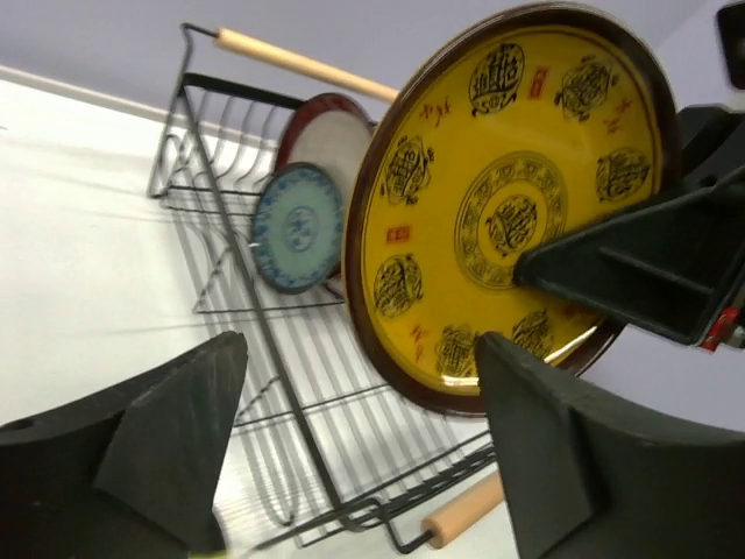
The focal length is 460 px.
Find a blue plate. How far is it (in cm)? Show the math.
Position in the image: (298, 218)
Edge pixels: (292, 294), (301, 163)
Apparent size = √((301 − 292)² + (294 − 163)²) = 131 px
Real size ≈ 14.6 cm
Distance = focal length × real size / apparent size = 460 × 14.6 / 131 = 51.3 cm
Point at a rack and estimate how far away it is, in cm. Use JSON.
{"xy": [342, 457], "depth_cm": 46.8}
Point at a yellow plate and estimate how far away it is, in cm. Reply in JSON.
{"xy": [533, 128], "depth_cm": 16.6}
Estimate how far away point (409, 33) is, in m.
0.63
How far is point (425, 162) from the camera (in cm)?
15.1
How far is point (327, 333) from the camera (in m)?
0.55
